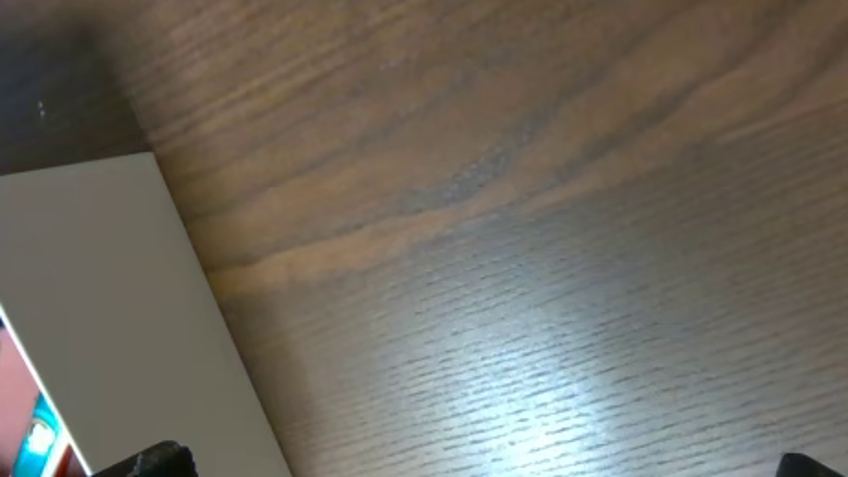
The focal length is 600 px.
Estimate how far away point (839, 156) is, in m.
0.208
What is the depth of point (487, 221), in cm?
23.9
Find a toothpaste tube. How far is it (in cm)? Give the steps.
Position in the image: (43, 459)
Opposite edges: (18, 455), (63, 472)
Size in pixels = sqrt((63 - 18)**2 + (472 - 455)**2) = 48 px
True size ~ 2.3 cm
Distance from the camera = focal length * true size / size in pixels = 600 * 2.3 / 48 = 28.8 cm
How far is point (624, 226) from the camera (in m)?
0.230
